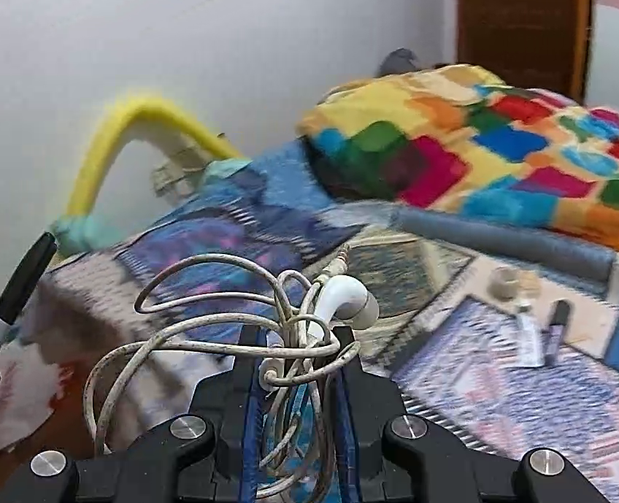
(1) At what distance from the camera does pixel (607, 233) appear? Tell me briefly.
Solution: Roughly 56.8 centimetres.
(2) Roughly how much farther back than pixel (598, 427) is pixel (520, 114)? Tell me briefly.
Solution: Roughly 61.1 centimetres farther from the camera.
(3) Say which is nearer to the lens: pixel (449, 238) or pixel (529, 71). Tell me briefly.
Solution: Going with pixel (449, 238).
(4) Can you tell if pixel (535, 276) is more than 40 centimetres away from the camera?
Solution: yes
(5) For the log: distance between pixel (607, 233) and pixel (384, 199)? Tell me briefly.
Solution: Straight line: 42.2 centimetres.
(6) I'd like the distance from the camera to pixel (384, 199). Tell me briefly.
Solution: Roughly 84.9 centimetres.
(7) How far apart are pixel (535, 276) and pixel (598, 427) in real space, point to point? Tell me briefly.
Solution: roughly 22.9 centimetres
